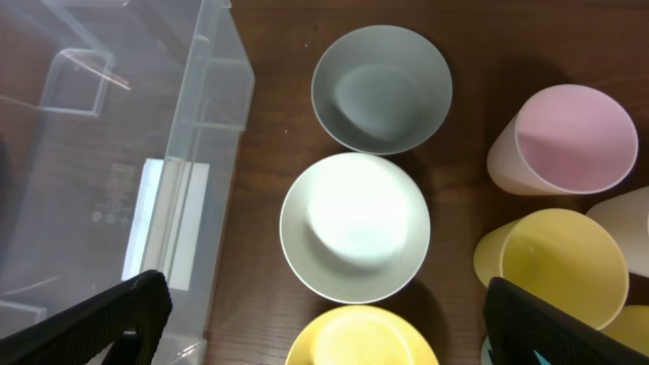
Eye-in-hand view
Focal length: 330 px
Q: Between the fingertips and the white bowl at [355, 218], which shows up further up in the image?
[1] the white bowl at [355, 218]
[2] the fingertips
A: [1] the white bowl at [355, 218]
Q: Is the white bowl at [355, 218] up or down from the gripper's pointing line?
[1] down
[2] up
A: [1] down
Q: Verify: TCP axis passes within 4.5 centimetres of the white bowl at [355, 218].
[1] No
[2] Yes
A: [1] No
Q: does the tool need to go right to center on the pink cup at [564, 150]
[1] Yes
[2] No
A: [1] Yes
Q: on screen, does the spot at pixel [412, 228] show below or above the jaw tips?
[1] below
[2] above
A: [2] above
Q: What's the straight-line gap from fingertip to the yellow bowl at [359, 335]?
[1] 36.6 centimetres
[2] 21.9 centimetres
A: [2] 21.9 centimetres
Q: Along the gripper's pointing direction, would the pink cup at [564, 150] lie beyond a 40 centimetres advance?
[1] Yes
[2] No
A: [2] No
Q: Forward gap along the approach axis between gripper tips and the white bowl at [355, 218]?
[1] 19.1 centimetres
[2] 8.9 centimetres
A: [1] 19.1 centimetres
